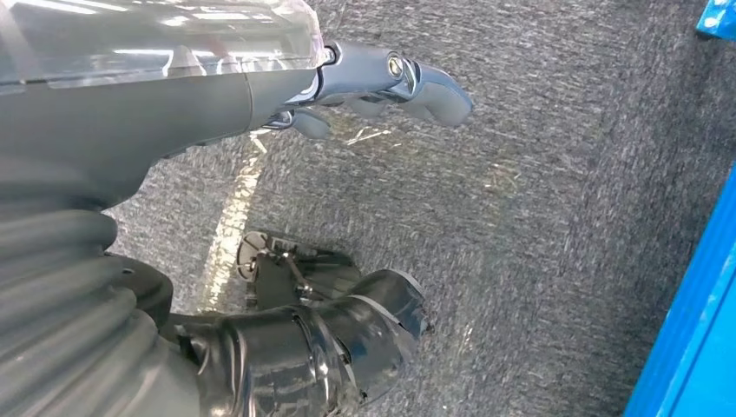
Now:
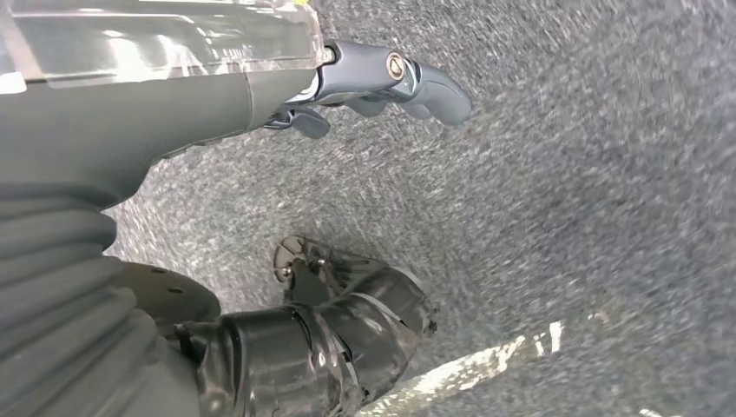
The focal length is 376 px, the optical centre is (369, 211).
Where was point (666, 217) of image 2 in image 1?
[569, 208]
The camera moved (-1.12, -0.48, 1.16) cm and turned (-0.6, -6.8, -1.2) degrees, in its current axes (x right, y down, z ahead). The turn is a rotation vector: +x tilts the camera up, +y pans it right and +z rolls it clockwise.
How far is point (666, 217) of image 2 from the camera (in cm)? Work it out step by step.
Same point in image 1: (569, 208)
Lens distortion: small
Without the rotation = (569, 208) rotated by (0.6, 6.8, 1.2) degrees = (630, 209)
Shift in x = 630 - 666 = -36 px
Pixels from centre = 630 - 369 = 261 px
Depth = (focal length × move right - pixels from centre × move ahead) / shift = (376 × (-1.12) - 261 × 1.16) / (-36) = (-421.12 - 302.76) / (-36) = -723.88 / (-36) = 20.1 cm
